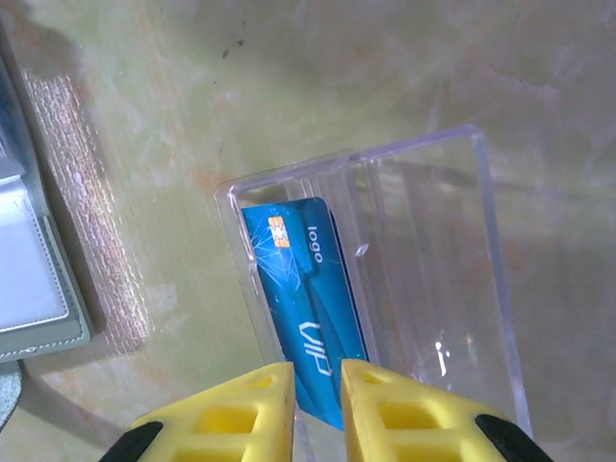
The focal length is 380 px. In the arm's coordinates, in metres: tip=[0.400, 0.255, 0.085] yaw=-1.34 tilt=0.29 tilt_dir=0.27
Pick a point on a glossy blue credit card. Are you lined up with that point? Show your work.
Glossy blue credit card: at (306, 298)
Going straight down, the gripper lands at: (317, 326)
Offset right in the picture ≈ -0.004 m
Offset up in the picture ≈ 0.009 m
Picture right, in the arm's axes = (cos(yaw), sin(yaw)) = (cos(-1.34), sin(-1.34)) = (0.229, -0.973)
Picture up, in the arm's axes = (-sin(yaw), cos(yaw)) = (0.973, 0.229)
Move = offset right × picture right + offset up × picture up = -0.004 × (0.229, -0.973) + 0.009 × (0.973, 0.229) = (0.008, 0.006) m
New position = tip + move = (0.400, 0.255) + (0.008, 0.006) = (0.408, 0.261) m
Length of the move = √(0.008² + 0.006²) = 0.010 m
Lined up (within 0.02 m)? 0.010 < 0.02, so yes
